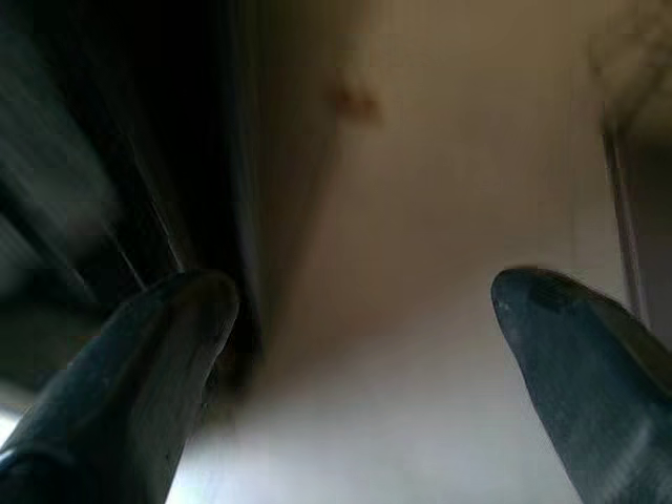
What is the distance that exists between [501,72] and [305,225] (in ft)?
1.541

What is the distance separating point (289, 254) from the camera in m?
0.888

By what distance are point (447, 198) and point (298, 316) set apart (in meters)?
0.405

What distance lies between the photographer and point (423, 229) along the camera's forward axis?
859 mm

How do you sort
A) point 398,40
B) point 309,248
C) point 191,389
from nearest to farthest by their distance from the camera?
point 191,389, point 398,40, point 309,248

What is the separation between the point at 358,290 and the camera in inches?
34.81

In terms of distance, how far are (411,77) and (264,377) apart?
64.9 centimetres

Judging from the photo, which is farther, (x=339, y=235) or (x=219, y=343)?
(x=339, y=235)

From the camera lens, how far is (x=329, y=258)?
876 millimetres

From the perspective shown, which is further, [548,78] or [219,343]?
[548,78]

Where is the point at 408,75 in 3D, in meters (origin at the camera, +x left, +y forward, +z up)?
(-0.132, 0.780, 0.320)

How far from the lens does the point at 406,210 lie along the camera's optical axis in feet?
2.781

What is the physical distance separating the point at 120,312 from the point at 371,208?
2.581 ft

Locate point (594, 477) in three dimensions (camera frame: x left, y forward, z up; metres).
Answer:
(-0.042, 0.069, -0.037)

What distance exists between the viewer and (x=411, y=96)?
0.788m

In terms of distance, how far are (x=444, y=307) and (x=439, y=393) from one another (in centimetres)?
18.7

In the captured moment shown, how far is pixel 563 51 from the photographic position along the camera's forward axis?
2.562ft

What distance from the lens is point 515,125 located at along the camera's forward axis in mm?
804

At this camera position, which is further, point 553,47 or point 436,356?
point 436,356

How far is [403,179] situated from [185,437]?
30.89 inches

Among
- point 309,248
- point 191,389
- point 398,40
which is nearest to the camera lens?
point 191,389

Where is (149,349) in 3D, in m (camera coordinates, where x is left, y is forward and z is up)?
(0.029, 0.065, -0.015)

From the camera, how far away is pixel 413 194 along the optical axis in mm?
838
